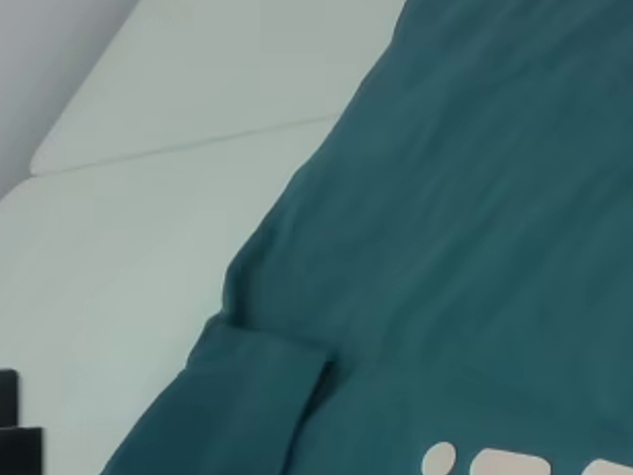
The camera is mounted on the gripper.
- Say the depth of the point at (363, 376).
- Its depth is about 45.5 cm.
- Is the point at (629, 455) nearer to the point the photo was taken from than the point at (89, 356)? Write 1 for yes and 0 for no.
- 1
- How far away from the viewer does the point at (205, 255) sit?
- Approximately 61.3 cm.
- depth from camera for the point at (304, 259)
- 54.1 cm from the camera.
